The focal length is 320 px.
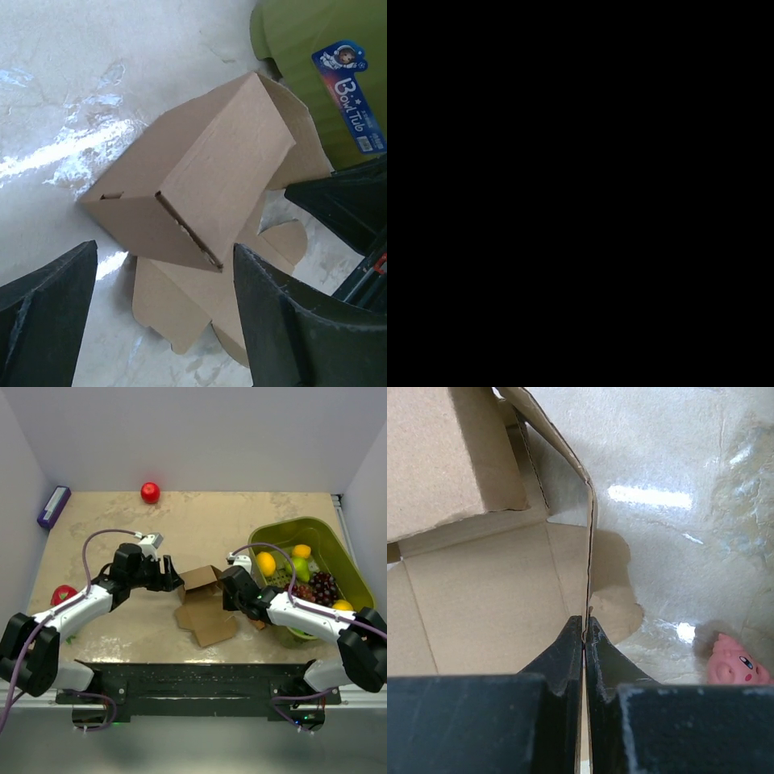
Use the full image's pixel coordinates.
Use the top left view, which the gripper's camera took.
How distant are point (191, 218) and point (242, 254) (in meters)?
0.041

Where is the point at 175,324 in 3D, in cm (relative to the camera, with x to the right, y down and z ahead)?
(-1.6, 11.1, 26.5)

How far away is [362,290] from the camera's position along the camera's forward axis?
0.438m

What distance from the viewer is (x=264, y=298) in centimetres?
9.4

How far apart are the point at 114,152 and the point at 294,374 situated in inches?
8.43

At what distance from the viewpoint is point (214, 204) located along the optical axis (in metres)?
0.169

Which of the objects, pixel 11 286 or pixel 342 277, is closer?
pixel 11 286

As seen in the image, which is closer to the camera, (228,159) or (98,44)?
(228,159)

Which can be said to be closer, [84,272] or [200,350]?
[84,272]

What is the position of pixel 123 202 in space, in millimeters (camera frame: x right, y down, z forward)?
(-40, 5, 178)

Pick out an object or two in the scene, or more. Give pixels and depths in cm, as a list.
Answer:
- box [200,172]: 16.6 cm

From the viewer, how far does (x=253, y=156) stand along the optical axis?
191 mm

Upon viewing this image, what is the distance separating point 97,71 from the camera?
0.811 ft

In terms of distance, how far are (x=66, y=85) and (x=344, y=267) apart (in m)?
0.397

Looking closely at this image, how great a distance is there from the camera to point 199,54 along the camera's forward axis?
1.005 feet

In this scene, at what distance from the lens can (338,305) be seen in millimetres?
79

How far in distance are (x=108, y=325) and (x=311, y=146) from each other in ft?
0.690

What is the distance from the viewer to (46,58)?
0.226 m
